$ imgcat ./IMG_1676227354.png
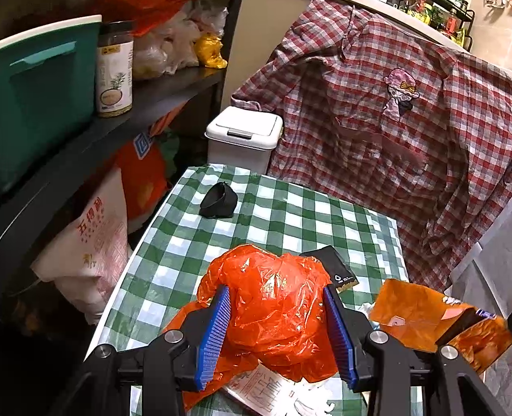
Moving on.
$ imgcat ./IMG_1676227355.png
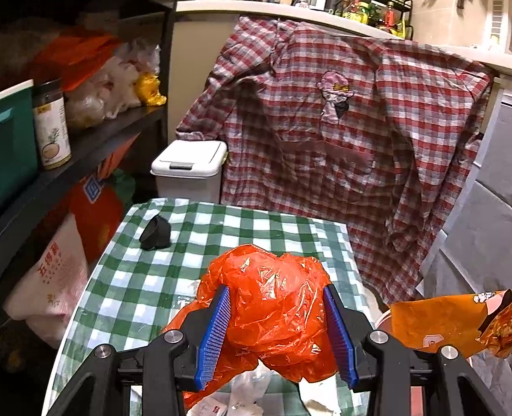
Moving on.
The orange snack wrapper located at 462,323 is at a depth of 15.9 cm.
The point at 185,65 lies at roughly 68.6 cm from the camera.
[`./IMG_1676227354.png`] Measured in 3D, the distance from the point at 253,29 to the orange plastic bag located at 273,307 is 79.6 cm.
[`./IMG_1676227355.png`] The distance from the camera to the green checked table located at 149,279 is 35.7 cm.
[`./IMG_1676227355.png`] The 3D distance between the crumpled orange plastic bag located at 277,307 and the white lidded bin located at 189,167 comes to 58.5 cm.
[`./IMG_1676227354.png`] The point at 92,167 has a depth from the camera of 26.8 cm.
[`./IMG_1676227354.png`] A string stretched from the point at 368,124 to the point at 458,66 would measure 34.4 cm.
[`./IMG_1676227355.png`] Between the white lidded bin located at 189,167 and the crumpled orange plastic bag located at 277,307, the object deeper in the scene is the white lidded bin.
